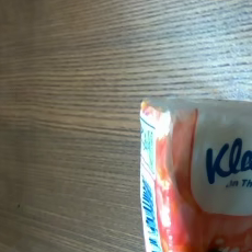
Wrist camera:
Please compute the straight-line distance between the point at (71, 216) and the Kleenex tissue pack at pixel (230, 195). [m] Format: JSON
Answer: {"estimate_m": 0.159}
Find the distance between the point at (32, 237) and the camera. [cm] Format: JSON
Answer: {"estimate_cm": 26.1}
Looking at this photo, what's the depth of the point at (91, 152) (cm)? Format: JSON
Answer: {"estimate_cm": 21.3}
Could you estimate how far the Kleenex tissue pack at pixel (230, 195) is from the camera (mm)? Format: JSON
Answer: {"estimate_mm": 84}
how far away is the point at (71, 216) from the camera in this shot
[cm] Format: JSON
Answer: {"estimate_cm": 22.7}
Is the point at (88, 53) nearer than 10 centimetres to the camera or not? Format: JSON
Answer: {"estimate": false}
